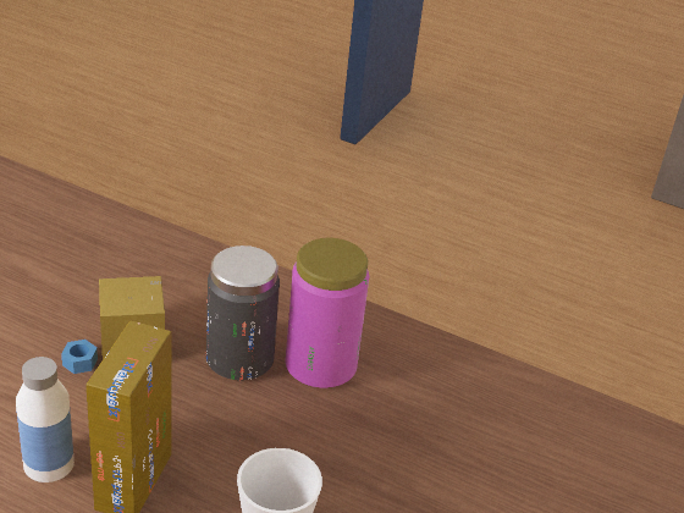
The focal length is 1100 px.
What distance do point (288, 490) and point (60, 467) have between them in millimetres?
216

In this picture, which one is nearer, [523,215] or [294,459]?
[294,459]

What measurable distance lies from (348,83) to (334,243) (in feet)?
5.468

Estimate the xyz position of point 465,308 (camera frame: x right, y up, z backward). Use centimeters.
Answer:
(26.4, -11.1, -233.9)

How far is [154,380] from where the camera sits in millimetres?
960

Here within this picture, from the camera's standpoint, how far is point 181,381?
45.38 inches

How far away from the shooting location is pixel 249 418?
1120 mm

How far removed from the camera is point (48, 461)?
1.014 m

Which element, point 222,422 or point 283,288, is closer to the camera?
point 222,422

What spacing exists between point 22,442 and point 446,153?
6.432 ft

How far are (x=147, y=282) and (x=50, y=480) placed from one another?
0.235m

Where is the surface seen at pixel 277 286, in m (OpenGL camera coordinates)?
(-0.065, -0.030, -1.115)

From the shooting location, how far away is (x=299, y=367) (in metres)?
1.150

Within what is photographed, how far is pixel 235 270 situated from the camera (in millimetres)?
1098

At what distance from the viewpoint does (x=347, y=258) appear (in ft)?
3.618

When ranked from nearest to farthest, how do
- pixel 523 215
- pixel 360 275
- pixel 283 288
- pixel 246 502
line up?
1. pixel 246 502
2. pixel 360 275
3. pixel 283 288
4. pixel 523 215

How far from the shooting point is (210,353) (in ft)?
3.781
